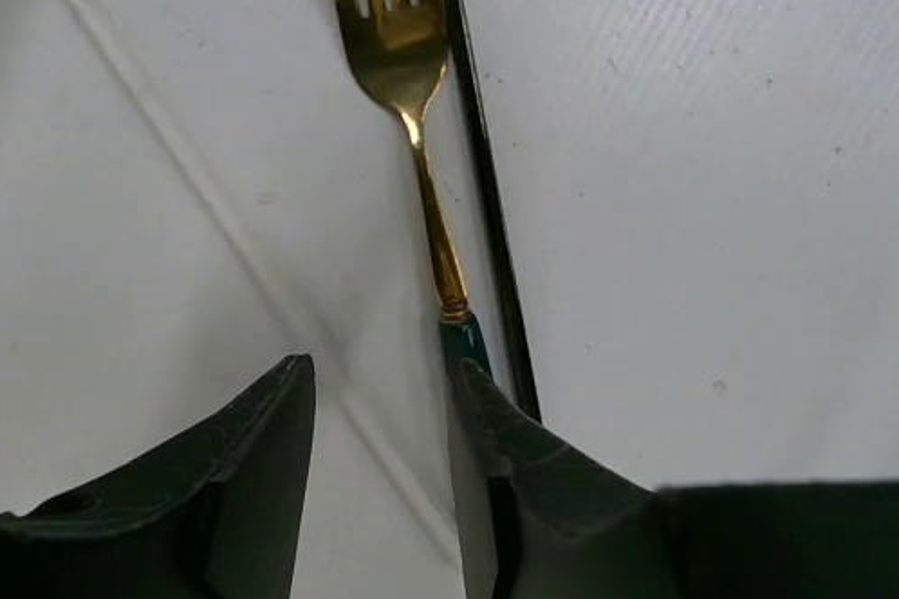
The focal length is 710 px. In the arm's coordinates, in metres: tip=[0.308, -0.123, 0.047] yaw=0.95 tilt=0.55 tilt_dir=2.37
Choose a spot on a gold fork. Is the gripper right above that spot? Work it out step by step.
Gold fork: pixel (394, 42)
Going straight down, the gripper lands at: (367, 310)
Gap right in the image ≈ 0.008 m
Gap up in the image ≈ 0.066 m
Image right, in the arm's axes = (cos(yaw), sin(yaw)) = (cos(0.95), sin(0.95)) = (0.582, 0.813)
Image up, in the arm's axes = (-sin(yaw), cos(yaw)) = (-0.813, 0.582)
Move = gap right * image right + gap up * image up = 0.008 * (0.582, 0.813) + 0.066 * (-0.813, 0.582) = (-0.049, 0.045) m
New position = tip + move = (0.308, -0.123) + (-0.049, 0.045) = (0.259, -0.078) m
Length of the move = sqrt((-0.049)^2 + 0.045^2) = 0.067 m
Lined up (within 0.02 m)? 0.067 >= 0.02, so no
